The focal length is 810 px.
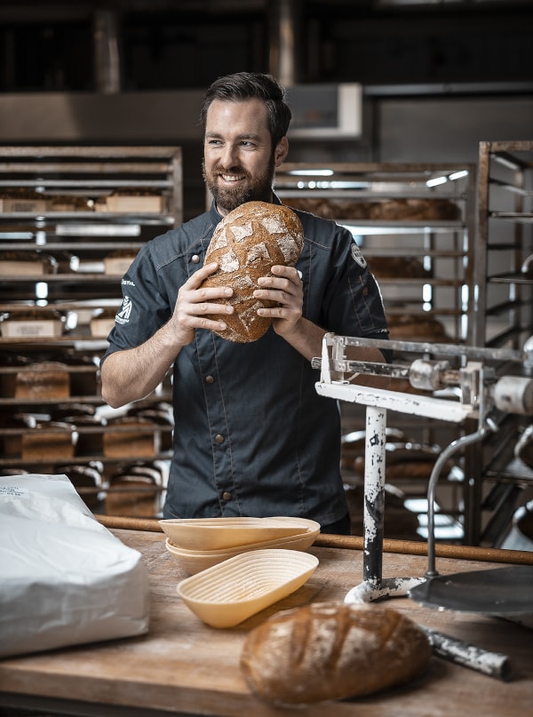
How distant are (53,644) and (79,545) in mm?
150

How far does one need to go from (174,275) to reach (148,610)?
923 mm

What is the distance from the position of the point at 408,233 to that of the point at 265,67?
6.80 ft

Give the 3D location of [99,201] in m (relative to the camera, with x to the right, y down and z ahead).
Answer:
(-0.73, -0.68, 3.50)

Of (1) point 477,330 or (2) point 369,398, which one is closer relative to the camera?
(2) point 369,398

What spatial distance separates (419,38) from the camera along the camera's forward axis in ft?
17.2

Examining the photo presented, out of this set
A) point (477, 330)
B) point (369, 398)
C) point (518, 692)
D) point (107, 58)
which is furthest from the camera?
point (107, 58)

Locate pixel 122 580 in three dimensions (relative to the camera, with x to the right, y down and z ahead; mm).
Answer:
(-202, 311, 1130)

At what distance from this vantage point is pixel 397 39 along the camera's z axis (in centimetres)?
528

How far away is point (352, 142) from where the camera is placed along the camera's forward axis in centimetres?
461

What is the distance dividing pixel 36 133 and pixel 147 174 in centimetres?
71

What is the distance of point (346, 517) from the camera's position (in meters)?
1.92

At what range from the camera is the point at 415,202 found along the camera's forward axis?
3.52 m

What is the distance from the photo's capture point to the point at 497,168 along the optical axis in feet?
16.2

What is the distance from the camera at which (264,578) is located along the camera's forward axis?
1.30 metres

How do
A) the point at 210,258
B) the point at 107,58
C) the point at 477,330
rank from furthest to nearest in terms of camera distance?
the point at 107,58 → the point at 477,330 → the point at 210,258

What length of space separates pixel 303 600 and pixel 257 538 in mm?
144

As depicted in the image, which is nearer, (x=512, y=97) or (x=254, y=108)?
(x=254, y=108)

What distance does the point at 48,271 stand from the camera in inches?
137

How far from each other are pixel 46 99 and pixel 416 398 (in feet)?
12.7

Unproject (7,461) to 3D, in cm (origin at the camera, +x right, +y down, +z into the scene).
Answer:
(-113, 45, 352)

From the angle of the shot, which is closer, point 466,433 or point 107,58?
point 466,433

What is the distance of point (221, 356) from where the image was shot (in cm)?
184
